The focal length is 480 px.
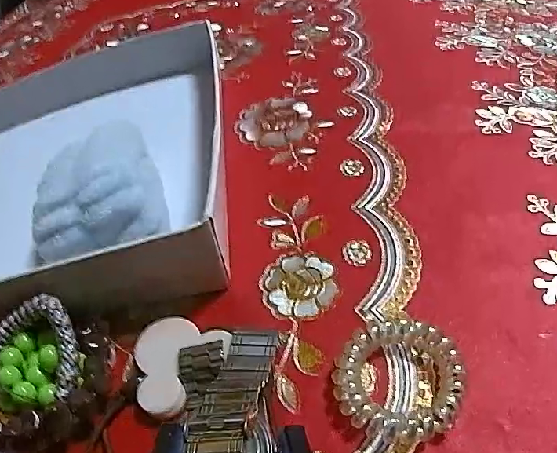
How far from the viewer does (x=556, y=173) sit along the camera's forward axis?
202 mm

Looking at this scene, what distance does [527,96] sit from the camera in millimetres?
251

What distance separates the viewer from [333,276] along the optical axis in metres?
0.176

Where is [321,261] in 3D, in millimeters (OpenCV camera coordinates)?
(16, 13, 183)

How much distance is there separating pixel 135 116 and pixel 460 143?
19.1 centimetres

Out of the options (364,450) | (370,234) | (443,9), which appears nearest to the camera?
(364,450)

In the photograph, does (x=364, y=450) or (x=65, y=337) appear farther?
(x=65, y=337)

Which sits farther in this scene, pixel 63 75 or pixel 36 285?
pixel 63 75

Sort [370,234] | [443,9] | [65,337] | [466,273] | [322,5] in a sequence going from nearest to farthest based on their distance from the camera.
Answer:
[65,337], [466,273], [370,234], [443,9], [322,5]

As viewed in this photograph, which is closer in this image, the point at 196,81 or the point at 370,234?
the point at 370,234

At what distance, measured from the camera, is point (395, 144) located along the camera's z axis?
0.229 m

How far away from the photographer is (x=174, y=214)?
0.214 metres

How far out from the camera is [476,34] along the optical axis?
32.0 centimetres

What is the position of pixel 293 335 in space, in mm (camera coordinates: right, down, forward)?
(5, 37, 160)

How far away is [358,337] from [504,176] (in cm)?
11.0

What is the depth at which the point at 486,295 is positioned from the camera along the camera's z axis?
160 millimetres

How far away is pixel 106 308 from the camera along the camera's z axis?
6.93 inches

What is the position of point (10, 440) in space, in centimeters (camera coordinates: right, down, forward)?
(-9.2, 7.1, 13.6)

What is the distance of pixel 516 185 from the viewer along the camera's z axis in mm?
199

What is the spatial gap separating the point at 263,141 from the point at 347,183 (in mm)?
56

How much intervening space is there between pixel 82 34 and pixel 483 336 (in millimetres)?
504

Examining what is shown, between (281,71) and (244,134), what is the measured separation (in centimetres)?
7.5

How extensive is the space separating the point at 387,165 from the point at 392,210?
0.030m
